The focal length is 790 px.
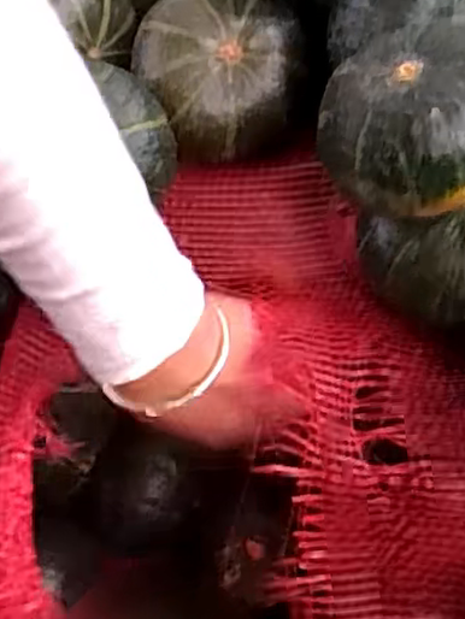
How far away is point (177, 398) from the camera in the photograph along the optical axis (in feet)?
1.187

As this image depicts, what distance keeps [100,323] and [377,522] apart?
0.522 feet

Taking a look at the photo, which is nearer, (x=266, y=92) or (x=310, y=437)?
(x=310, y=437)

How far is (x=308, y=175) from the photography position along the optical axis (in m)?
0.433

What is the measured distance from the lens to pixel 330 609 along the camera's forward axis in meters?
0.372

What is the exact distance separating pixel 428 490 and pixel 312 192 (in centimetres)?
16.9

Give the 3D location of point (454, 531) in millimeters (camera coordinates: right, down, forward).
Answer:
(102, 101, 366)

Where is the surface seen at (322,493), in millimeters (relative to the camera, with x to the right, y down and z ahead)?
(41, 83, 364)

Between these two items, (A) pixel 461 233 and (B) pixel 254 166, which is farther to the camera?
(B) pixel 254 166

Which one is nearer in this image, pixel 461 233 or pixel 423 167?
pixel 423 167

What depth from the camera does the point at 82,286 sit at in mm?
301

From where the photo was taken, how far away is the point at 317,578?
0.372m

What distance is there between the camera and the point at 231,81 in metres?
0.412

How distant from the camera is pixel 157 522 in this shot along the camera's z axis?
1.759 feet

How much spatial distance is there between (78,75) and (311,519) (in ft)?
0.718

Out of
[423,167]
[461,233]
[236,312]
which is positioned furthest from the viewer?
[236,312]

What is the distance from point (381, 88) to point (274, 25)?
0.393 ft

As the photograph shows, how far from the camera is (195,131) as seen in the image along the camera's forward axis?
41.8 cm

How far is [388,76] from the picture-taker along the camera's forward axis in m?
0.323

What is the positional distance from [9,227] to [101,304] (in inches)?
1.97

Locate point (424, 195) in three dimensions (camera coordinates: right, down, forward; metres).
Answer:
(0.079, -0.047, 0.318)

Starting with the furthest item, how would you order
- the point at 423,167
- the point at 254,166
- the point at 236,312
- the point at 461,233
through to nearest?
the point at 254,166
the point at 236,312
the point at 461,233
the point at 423,167

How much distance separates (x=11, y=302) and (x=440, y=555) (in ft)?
0.840
